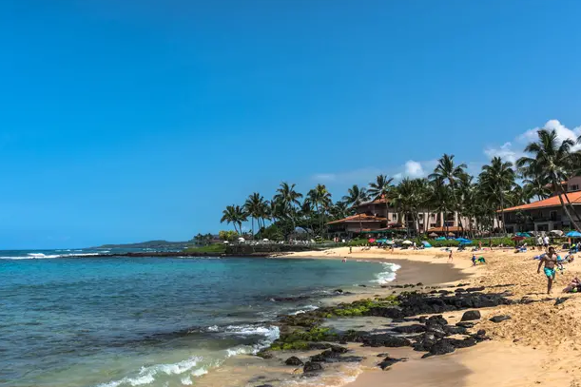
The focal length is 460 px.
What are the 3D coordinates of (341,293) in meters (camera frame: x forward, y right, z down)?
(25.11, 2.85, 5.57)

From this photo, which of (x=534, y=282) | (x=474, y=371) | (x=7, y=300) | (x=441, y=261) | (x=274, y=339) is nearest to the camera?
(x=474, y=371)

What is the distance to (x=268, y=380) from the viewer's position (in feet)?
31.0

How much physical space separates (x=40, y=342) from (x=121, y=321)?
402 centimetres

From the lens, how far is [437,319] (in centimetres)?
1452

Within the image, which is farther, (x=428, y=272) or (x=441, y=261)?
(x=441, y=261)

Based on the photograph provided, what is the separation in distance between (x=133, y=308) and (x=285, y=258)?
5845cm

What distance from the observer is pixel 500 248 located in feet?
165

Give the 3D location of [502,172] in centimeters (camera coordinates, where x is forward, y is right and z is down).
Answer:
(6382, 2946, -283)

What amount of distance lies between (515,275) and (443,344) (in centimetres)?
1712

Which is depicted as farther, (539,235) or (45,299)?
(539,235)

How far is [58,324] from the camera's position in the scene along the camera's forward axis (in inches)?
676

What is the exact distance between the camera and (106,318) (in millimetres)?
18779

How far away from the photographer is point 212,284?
109 ft

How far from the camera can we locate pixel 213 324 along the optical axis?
16.5 metres

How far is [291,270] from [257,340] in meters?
34.5

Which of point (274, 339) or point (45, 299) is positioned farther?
point (45, 299)

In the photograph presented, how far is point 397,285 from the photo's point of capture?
1070 inches

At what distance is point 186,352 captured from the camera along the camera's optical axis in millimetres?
12257

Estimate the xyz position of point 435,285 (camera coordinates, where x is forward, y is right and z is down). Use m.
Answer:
(26.31, 8.39, 5.38)

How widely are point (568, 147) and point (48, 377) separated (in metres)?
53.1

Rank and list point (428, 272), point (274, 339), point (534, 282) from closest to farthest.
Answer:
point (274, 339)
point (534, 282)
point (428, 272)

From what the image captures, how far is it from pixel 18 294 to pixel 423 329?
26.1 metres
